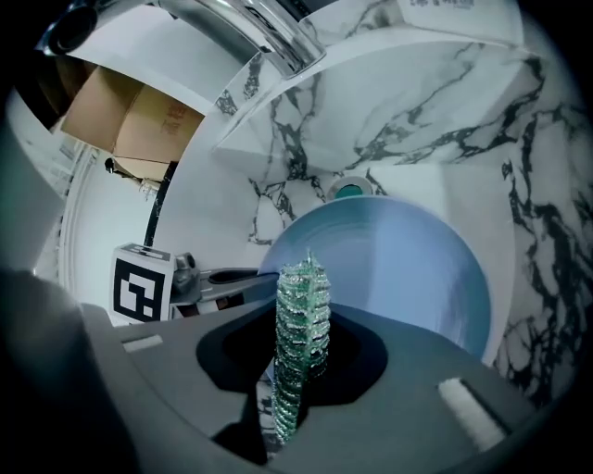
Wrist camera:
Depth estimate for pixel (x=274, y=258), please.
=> 0.181 m.
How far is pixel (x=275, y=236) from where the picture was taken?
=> 0.236 m.
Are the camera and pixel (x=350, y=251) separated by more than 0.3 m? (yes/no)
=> No.
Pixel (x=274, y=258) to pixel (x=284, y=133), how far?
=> 0.154 m.
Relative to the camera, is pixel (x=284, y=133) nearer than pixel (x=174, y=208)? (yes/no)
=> Yes.
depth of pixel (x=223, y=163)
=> 0.222 m.
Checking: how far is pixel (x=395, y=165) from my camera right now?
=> 0.142 m.
